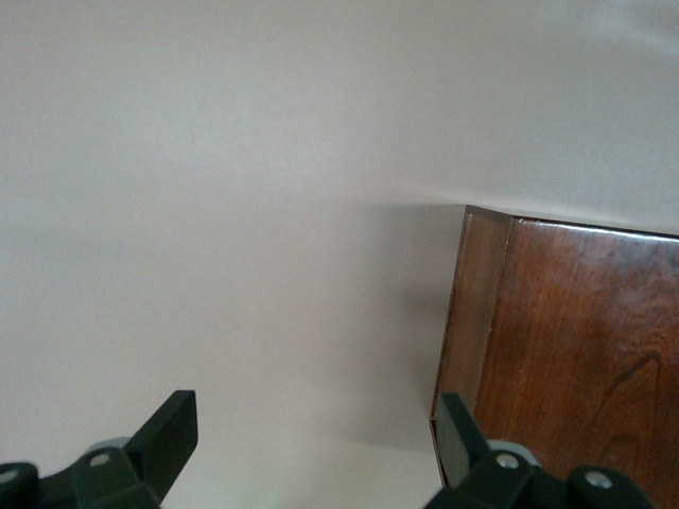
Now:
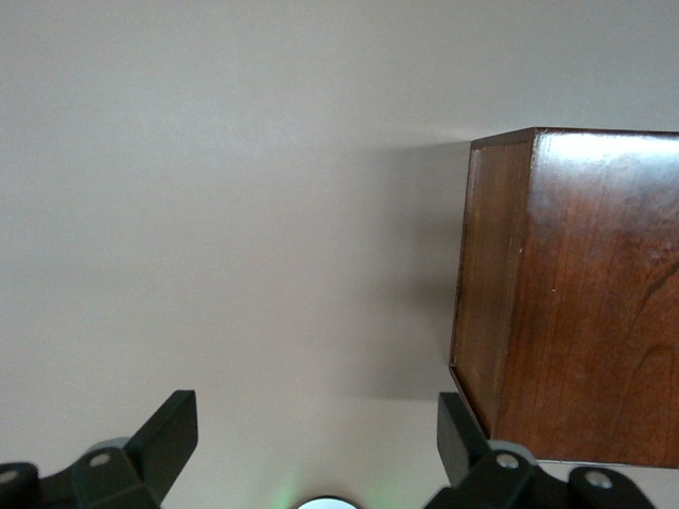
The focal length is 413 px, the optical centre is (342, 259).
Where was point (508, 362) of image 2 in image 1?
hidden
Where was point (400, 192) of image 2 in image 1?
[395, 246]
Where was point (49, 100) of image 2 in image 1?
[79, 134]
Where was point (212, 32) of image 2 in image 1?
[230, 84]
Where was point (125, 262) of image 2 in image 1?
[132, 287]
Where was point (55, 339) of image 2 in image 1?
[62, 352]
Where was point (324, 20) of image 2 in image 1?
[334, 81]
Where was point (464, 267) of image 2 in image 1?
[450, 325]
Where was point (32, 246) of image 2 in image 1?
[50, 264]
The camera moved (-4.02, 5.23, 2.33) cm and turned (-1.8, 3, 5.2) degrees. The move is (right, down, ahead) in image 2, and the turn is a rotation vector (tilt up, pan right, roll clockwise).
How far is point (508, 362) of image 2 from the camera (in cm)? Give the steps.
Same point in image 1: hidden, so can't triangulate
Depth by eye ≈ 41.5 cm
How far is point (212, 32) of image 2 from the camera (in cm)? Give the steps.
Same point in image 1: (230, 84)
Lens distortion: small
With the camera's turn undone = (230, 84) rotated by (1.8, -3, -5.2) degrees = (188, 78)
Shift in y = 78 − 32 = 46 px
Pixels from centre = 78 − 259 = -181 px
Depth = (focal length × move down − pixels from centre × move ahead) / shift = (413 × 5.23 − (-181) × 2.33) / 46 = (2159.99 − (-421.73)) / 46 = 2581.72 / 46 = 56.1 cm
